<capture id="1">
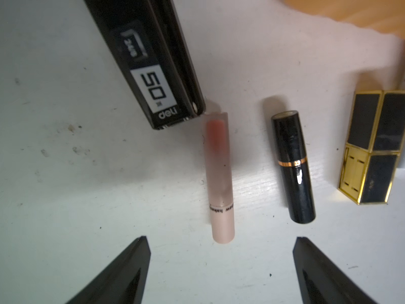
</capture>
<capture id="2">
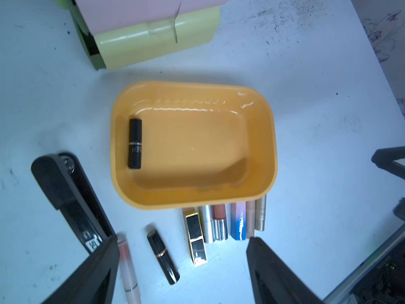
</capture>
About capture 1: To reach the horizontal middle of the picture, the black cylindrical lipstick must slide left.
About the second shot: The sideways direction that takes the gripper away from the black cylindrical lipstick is right.
